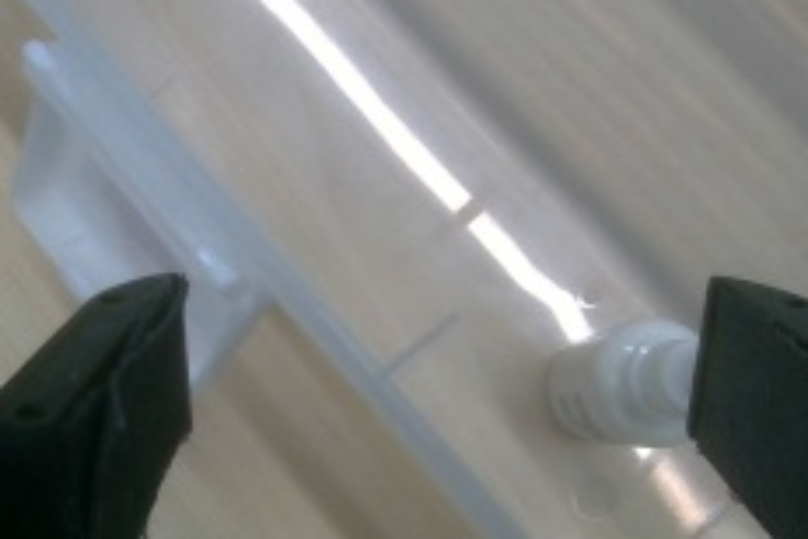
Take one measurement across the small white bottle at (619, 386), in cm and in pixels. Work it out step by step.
Physical size ≈ 2.8 cm
Opposite edges: (613, 441), (626, 326)
Apparent size = √((626 − 613)² + (441 − 326)²) = 116 px
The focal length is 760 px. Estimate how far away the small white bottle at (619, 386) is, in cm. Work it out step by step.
Depth = focal length × physical size ÷ apparent size = 760 × 2.8 ÷ 116 = 18.3 cm
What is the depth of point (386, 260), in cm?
23.7
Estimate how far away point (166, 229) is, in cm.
13.8
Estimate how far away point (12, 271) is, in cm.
23.5
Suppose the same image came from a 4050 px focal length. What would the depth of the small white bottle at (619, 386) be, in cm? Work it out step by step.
Depth = focal length × physical size ÷ apparent size = 4050 × 2.8 ÷ 116 = 97.8 cm
